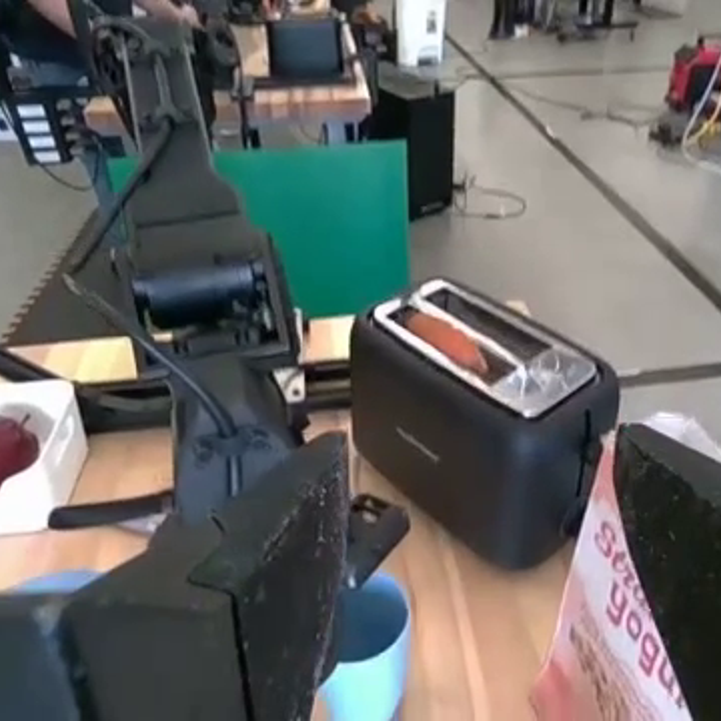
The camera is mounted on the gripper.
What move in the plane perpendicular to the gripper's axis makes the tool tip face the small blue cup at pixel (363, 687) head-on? 4.0 centimeters left, 30.5 centimeters down
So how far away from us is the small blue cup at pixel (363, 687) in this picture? 43.3 centimeters
